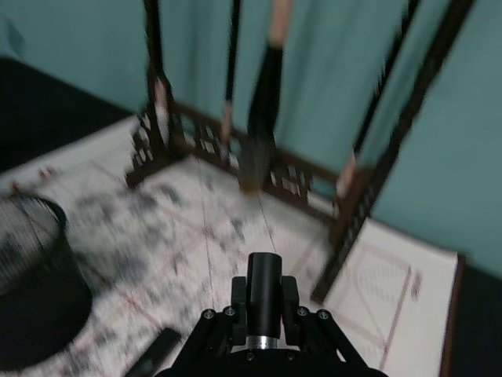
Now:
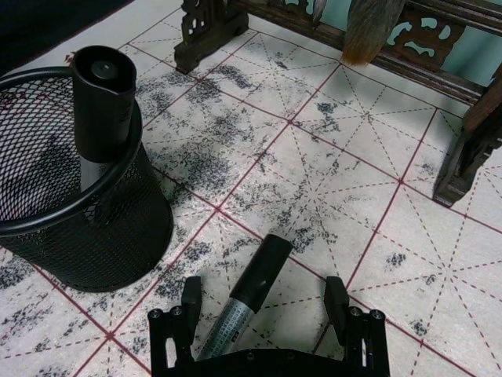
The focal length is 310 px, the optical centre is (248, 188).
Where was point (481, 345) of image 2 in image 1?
out of view
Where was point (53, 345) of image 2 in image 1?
out of view
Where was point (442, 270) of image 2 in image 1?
hidden
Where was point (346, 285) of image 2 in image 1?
hidden
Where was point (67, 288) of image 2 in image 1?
out of view
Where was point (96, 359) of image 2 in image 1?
out of view
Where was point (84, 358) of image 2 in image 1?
out of view
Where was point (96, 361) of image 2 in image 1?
out of view
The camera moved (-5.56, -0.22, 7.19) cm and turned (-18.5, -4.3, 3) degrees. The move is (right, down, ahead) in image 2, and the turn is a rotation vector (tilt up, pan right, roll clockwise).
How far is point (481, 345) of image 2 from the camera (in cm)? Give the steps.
Match in image 1: out of view, so can't triangulate
Depth by eye ≈ 17.6 cm
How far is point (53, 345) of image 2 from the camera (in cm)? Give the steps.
Match in image 1: out of view, so can't triangulate
Depth by eye ≈ 17.1 cm
